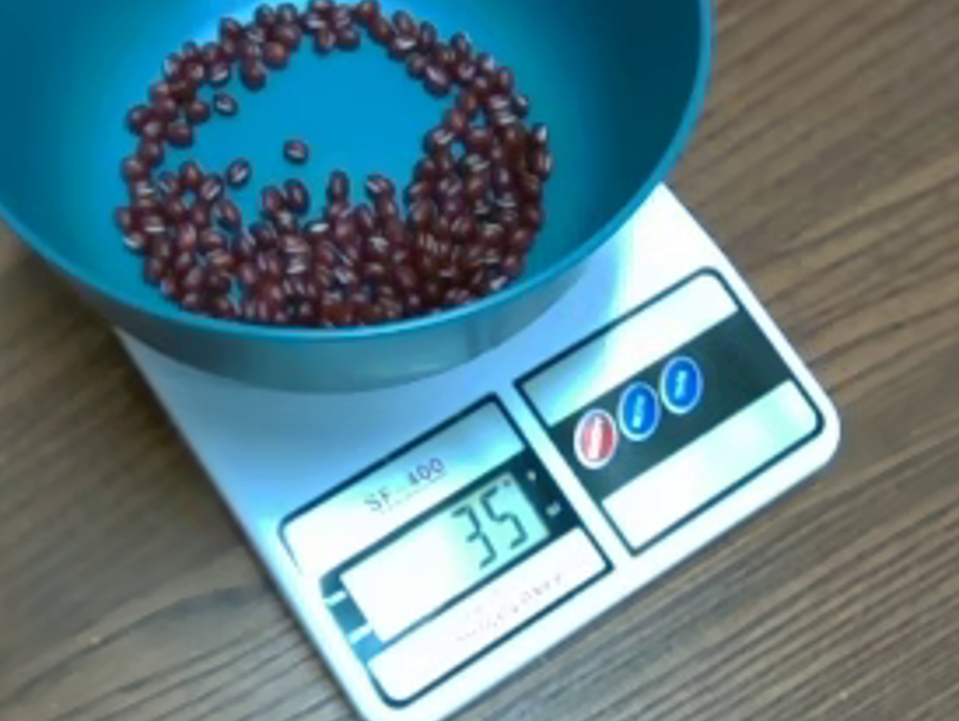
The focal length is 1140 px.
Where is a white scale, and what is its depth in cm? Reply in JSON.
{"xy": [467, 502], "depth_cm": 29.3}
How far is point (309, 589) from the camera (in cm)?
28.4
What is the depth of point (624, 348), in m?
0.31
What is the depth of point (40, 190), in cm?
26.5
